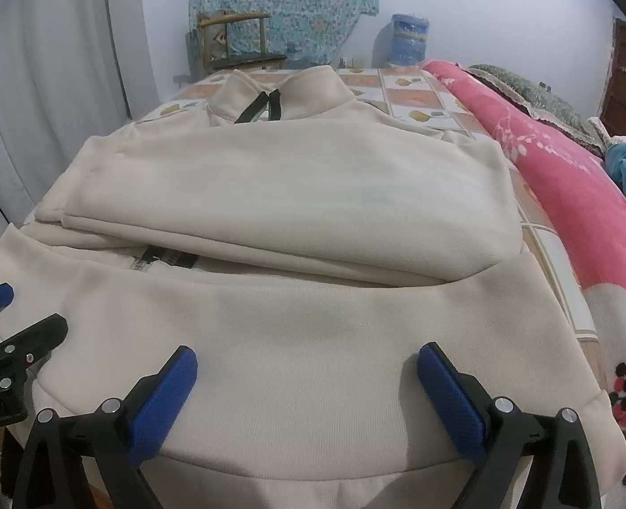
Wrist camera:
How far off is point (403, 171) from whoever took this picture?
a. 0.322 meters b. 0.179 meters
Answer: b. 0.179 meters
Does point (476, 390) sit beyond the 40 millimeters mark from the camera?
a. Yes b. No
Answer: a. Yes
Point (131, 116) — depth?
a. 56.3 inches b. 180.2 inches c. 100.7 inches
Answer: a. 56.3 inches
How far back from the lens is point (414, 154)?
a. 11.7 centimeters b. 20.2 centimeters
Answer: b. 20.2 centimeters
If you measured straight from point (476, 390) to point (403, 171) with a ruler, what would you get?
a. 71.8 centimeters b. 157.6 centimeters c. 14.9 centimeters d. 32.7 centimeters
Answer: c. 14.9 centimeters
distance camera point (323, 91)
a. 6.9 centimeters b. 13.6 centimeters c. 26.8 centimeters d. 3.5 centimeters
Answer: c. 26.8 centimeters
